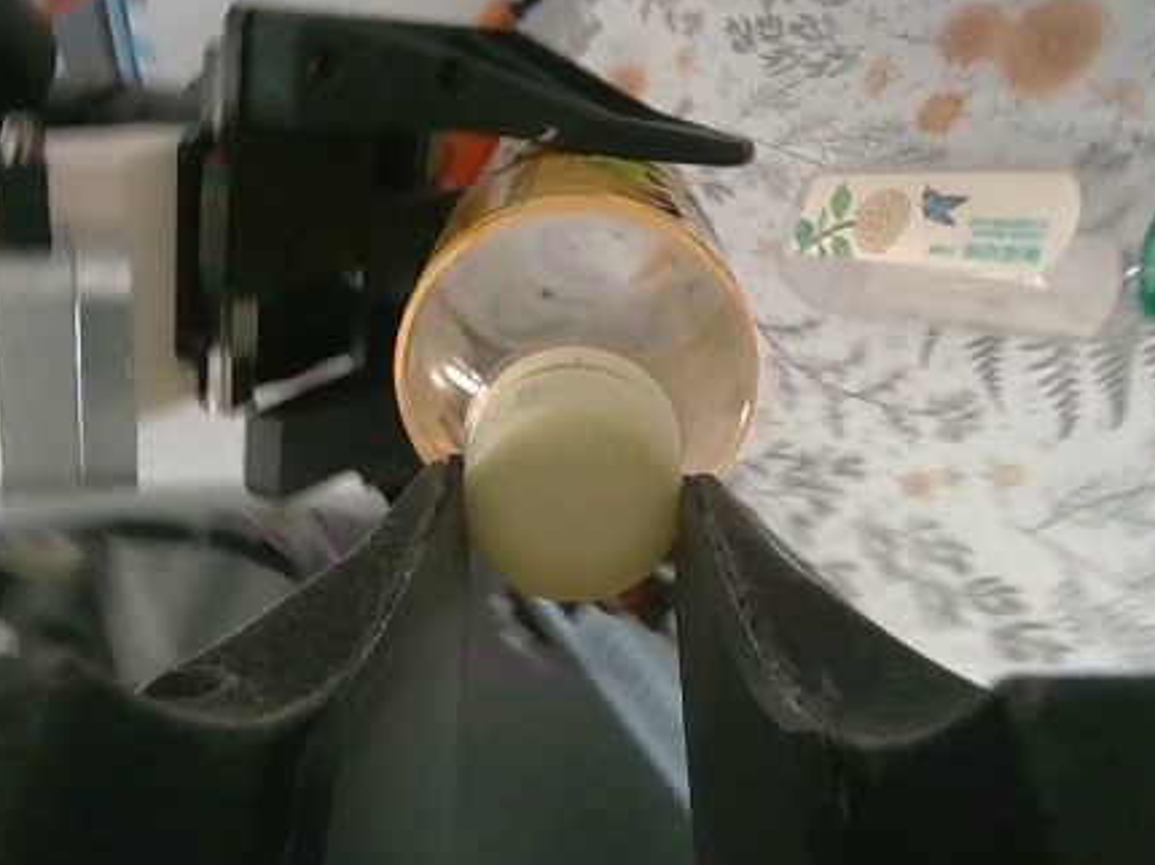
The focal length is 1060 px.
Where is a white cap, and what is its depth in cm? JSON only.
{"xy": [573, 460], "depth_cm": 13.1}
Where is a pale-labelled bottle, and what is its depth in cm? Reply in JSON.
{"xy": [989, 221], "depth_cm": 39.3}
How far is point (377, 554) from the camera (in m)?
0.11
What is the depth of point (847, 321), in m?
0.51
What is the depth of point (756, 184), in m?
0.57
